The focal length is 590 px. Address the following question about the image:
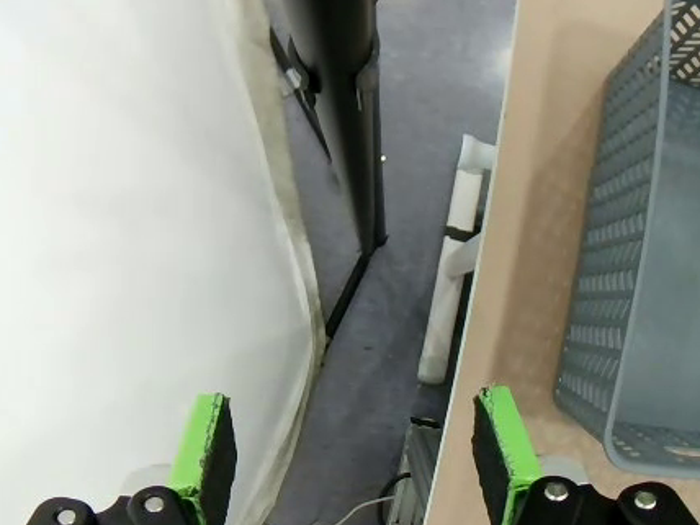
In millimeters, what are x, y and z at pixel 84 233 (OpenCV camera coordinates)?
(-208, -22, 435)

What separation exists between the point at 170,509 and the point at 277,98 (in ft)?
4.216

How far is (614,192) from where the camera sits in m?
0.372

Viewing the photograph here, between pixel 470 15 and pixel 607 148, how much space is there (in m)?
1.062

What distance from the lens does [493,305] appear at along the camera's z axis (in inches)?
16.77

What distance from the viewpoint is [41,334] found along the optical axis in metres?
0.349

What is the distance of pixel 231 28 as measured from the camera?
1.233m

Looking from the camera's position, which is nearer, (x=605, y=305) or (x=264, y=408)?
(x=605, y=305)

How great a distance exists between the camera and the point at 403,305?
50.91 inches

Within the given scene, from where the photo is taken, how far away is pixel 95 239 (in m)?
0.449

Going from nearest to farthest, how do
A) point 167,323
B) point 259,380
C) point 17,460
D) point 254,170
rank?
point 17,460
point 167,323
point 259,380
point 254,170

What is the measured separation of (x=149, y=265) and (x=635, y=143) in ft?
1.394

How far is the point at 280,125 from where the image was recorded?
1.293m

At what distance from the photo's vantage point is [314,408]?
4.211 feet

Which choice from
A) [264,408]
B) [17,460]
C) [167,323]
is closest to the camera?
[17,460]

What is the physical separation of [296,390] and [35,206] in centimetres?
84.8

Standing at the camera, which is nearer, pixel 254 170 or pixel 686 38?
pixel 686 38

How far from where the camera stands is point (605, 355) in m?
0.326

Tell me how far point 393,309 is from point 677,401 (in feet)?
2.933

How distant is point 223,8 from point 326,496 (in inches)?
43.64

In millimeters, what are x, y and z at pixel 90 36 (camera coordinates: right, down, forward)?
(-258, -219, 520)

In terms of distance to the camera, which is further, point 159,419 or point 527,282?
point 159,419

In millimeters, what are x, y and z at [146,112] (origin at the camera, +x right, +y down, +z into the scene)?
(-231, -167, 629)
